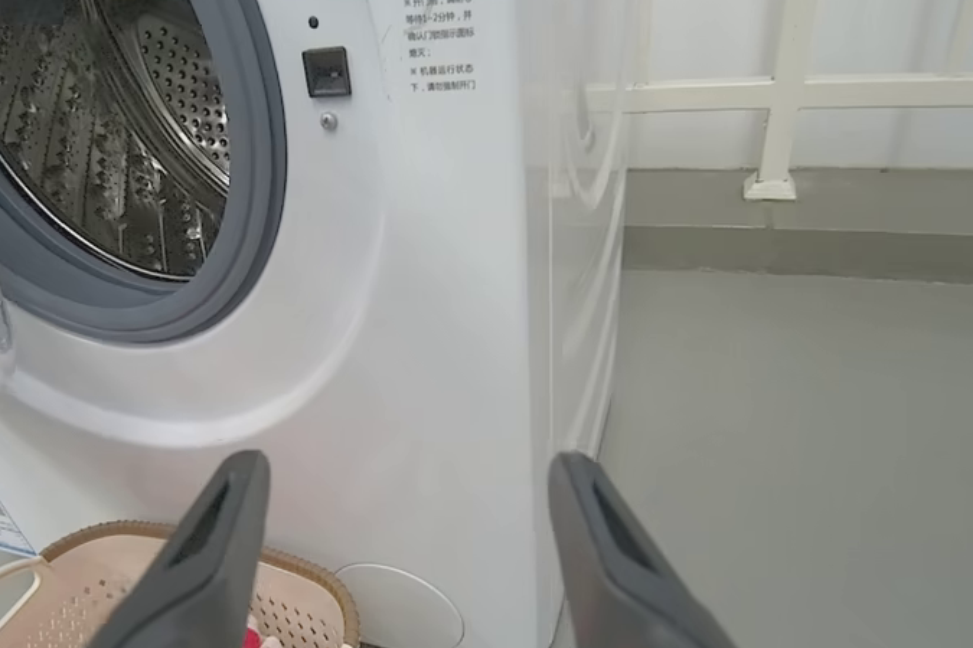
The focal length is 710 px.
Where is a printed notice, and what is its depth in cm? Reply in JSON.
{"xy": [434, 0], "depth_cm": 29.8}
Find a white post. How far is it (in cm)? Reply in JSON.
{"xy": [767, 187], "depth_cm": 107.9}
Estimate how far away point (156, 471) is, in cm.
56.1
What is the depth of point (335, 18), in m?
0.33
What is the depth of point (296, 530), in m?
0.53
